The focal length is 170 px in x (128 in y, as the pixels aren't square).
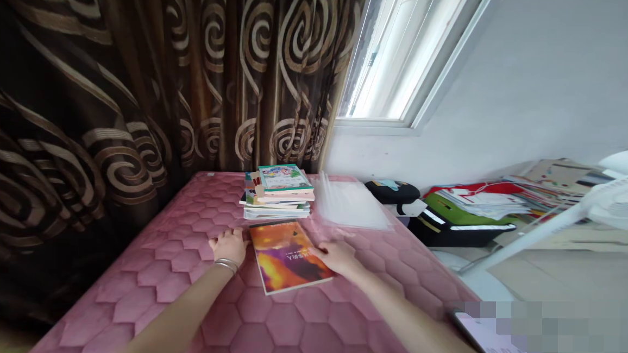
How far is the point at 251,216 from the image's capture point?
0.537 meters

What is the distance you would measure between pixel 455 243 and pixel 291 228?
153.9 centimetres

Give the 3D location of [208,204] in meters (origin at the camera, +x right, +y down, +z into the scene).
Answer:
(-0.390, 0.139, 0.566)

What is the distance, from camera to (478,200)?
1423mm

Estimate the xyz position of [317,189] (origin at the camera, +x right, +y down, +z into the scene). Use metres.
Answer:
(0.007, 0.071, 0.732)

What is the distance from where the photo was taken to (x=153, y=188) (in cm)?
39.0

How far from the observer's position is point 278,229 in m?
0.493

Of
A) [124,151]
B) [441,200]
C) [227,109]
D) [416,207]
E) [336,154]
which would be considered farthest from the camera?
[441,200]

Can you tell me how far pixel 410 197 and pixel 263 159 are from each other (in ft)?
3.061

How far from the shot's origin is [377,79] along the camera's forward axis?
1184mm

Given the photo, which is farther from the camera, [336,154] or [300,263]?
[336,154]

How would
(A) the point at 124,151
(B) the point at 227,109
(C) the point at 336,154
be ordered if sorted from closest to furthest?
(A) the point at 124,151, (B) the point at 227,109, (C) the point at 336,154

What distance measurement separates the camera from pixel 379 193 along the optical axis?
3.850 ft

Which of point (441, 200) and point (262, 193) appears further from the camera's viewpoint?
point (441, 200)

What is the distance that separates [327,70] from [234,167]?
654mm

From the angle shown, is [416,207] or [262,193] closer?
[262,193]

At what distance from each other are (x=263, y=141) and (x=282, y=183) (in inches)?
15.32

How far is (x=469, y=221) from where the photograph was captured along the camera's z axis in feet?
4.557

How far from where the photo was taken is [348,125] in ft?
3.253

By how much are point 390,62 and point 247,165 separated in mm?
1115

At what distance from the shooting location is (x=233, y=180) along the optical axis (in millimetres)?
746

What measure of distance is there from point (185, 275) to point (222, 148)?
66.6cm

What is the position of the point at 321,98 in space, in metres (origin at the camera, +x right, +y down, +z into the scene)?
(0.024, -0.409, 0.694)
